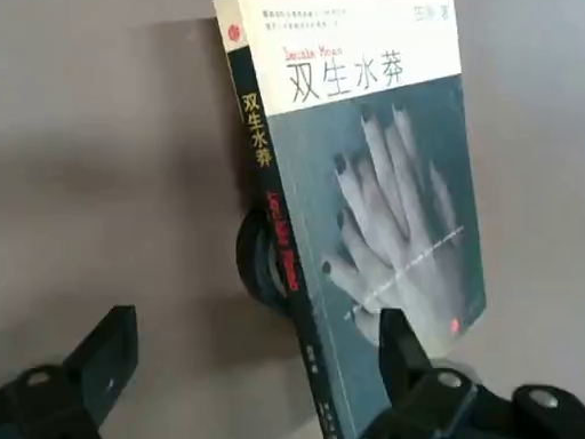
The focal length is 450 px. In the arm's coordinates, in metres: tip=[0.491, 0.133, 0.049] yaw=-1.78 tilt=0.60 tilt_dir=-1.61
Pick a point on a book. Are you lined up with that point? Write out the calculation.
Book: at (368, 180)
Going straight down, the gripper lands at: (203, 283)
Error right in the image ≈ 0.077 m
Error up in the image ≈ 0.045 m
Image right, in the arm's axes = (cos(yaw), sin(yaw)) = (cos(-1.78), sin(-1.78)) = (-0.208, -0.978)
Image up, in the arm's axes = (-sin(yaw), cos(yaw)) = (0.978, -0.208)
Move = error right × image right + error up × image up = 0.077 × (-0.208, -0.978) + 0.045 × (0.978, -0.208) = (0.028, -0.085) m
Target = tip + move = (0.491, 0.133) + (0.028, -0.085) = (0.519, 0.048) m
Length of the move = √(0.028² + (-0.085)²) = 0.089 m
Lined up (within 0.02 m)? 0.089 ≥ 0.02, so no
